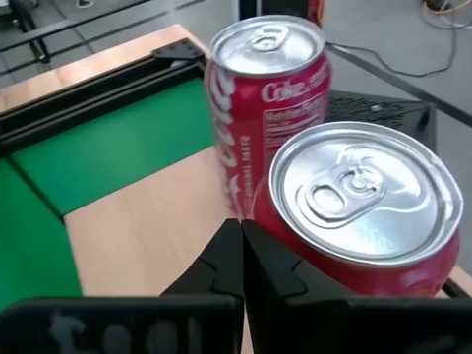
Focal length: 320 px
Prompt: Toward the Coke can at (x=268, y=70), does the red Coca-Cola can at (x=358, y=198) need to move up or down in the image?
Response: Up.

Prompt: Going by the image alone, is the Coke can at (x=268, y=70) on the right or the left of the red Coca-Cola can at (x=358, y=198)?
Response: Left.

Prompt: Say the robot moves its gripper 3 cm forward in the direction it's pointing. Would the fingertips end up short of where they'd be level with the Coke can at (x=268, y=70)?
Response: Yep.

